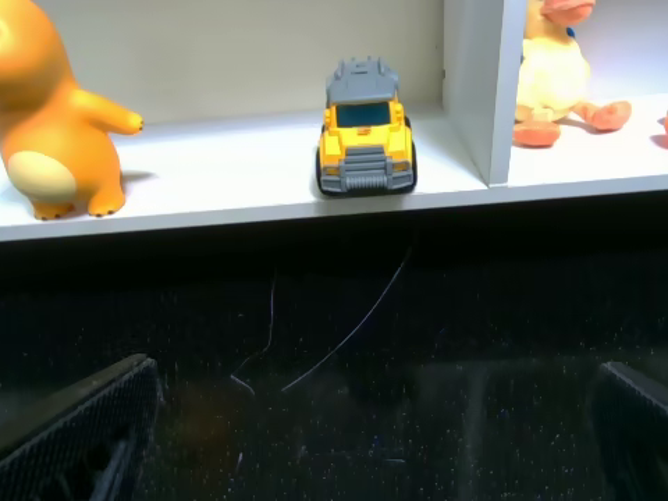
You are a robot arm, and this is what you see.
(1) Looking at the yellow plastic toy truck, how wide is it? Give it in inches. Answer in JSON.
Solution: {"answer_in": 2.2}
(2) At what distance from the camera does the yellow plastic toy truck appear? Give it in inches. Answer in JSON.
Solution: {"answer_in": 11.1}
